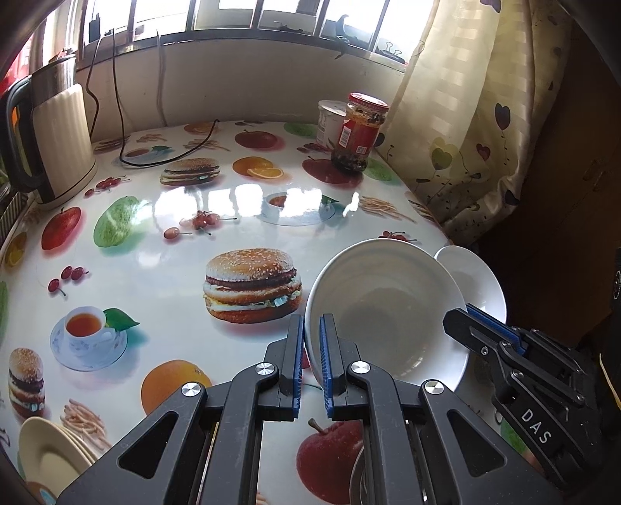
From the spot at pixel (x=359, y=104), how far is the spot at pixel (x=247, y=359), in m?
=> 0.358
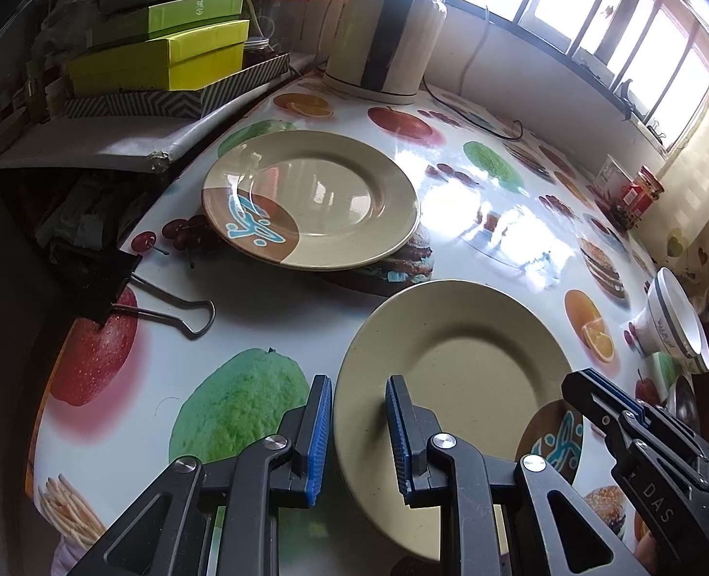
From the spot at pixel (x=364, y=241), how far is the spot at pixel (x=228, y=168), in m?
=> 0.112
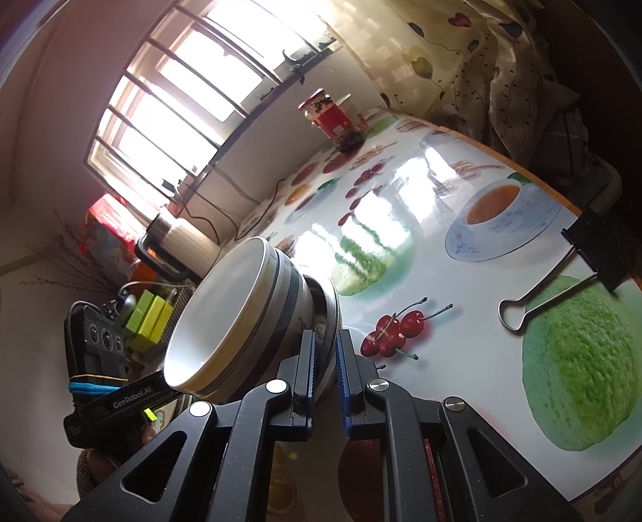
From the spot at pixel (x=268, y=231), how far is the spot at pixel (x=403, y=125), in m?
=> 0.327
